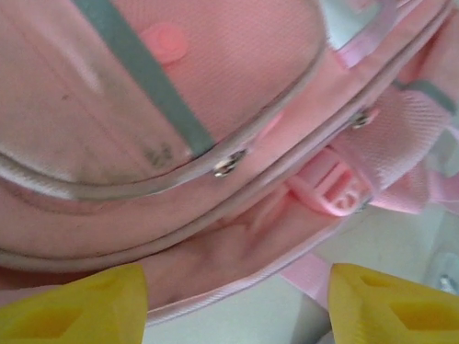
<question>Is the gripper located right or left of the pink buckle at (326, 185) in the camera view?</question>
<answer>left</answer>
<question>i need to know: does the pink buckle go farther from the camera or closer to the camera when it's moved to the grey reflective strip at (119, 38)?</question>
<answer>closer</answer>
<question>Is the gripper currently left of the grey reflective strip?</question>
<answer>no</answer>
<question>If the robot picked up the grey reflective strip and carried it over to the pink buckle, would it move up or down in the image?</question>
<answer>down</answer>
